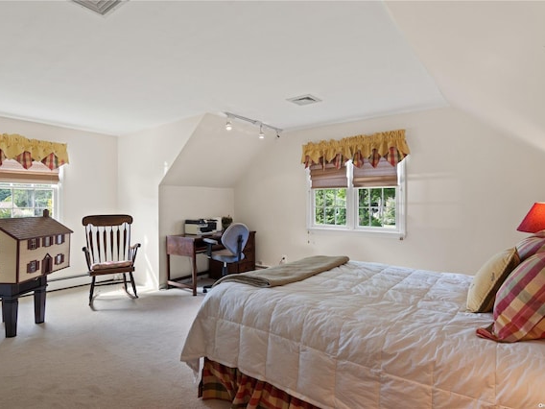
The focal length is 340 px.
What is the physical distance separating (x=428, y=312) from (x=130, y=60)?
2.65m

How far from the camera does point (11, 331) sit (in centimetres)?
299

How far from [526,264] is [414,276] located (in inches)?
43.0

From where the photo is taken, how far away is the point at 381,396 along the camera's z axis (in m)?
1.42

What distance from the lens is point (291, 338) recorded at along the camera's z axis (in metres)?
1.72

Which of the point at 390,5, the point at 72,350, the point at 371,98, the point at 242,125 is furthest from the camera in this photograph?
the point at 242,125

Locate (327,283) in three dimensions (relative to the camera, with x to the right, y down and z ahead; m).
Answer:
(0.37, 0.53, 2.30)

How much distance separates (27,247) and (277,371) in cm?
254

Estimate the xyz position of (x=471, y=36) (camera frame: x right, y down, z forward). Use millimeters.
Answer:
(906, -768, 1566)

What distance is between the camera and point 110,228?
4.58 m

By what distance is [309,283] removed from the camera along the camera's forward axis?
228 centimetres

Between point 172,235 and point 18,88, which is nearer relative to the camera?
point 18,88

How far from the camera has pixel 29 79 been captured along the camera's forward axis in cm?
296

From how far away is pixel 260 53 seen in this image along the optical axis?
2.51 metres

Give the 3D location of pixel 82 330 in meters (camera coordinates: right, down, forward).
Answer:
(-1.81, 1.20, 3.19)

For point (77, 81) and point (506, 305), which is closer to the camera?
point (506, 305)

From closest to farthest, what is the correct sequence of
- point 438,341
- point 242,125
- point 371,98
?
point 438,341
point 371,98
point 242,125

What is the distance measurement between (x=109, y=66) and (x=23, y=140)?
2396 millimetres

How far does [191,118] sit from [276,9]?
2.57m

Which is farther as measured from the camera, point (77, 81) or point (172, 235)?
point (172, 235)

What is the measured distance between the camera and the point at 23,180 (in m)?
4.30

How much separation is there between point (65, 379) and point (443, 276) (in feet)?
9.05

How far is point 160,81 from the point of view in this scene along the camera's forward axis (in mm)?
3035
